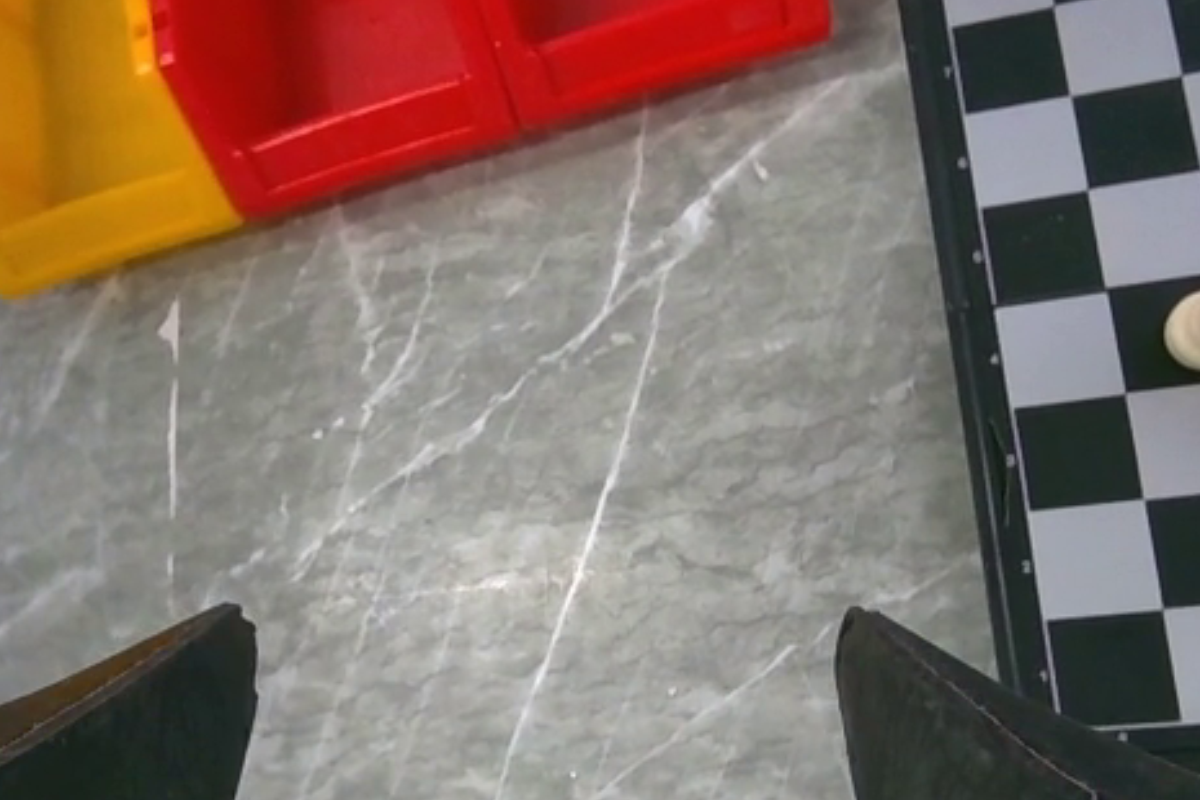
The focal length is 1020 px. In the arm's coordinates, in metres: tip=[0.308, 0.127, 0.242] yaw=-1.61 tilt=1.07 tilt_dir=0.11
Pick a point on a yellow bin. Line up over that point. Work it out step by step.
Yellow bin: at (40, 143)
Going straight down, the gripper lands at: (738, 667)
Offset right in the image: about -0.317 m
Offset up in the image: about 0.243 m
Image right, in the arm's axes = (cos(yaw), sin(yaw)) = (cos(-1.61), sin(-1.61)) = (-0.039, -0.999)
Image up, in the arm's axes = (-sin(yaw), cos(yaw)) = (0.999, -0.039)
Move = offset right * image right + offset up * image up = -0.317 * (-0.039, -0.999) + 0.243 * (0.999, -0.039) = (0.255, 0.307) m
Goal = tip + move = (0.308, 0.127) + (0.255, 0.307) = (0.563, 0.434) m
Length of the move = sqrt(0.255^2 + 0.307^2) = 0.399 m
Already lined up (within 0.02 m)? 0.399 >= 0.02, so no
